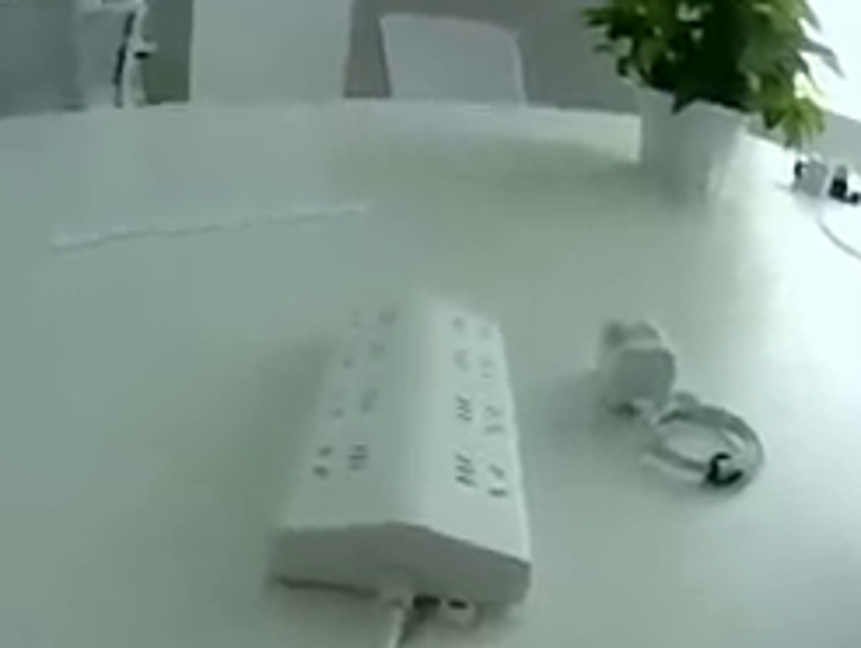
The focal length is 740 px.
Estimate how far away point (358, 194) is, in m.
0.706
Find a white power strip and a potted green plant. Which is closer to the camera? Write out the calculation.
White power strip: pixel (411, 471), depth ≈ 26.8 cm
Potted green plant: pixel (715, 43), depth ≈ 79.2 cm
Depths: 26.8 < 79.2
Answer: white power strip
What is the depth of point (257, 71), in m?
2.724
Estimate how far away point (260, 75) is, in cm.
274.6
